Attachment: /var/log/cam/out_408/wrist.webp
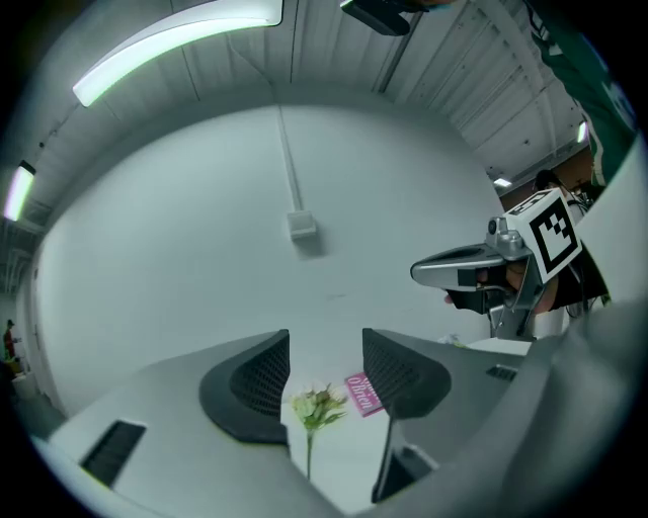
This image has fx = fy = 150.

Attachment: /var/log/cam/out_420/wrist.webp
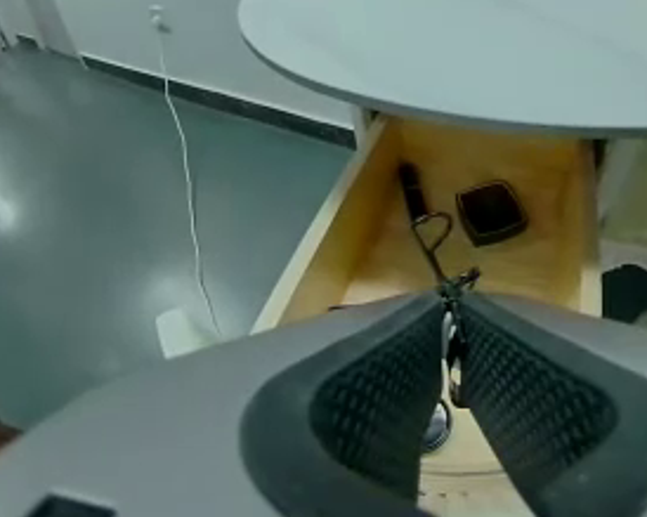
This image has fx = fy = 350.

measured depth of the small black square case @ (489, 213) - 354 mm.
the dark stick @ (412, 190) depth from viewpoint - 394 mm.
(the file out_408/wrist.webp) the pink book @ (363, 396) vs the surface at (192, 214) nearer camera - The pink book @ (363, 396).
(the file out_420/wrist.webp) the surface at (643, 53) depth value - 138 mm.
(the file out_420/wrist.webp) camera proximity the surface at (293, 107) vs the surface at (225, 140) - The surface at (293, 107).
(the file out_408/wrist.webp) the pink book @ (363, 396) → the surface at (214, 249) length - 648 mm.
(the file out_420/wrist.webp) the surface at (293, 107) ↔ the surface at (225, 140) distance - 355 mm.
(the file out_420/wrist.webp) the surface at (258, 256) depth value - 1111 mm.
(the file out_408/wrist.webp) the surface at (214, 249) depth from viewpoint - 456 mm.
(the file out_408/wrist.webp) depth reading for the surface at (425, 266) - 140 mm.
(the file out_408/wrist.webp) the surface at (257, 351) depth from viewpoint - 63 mm.
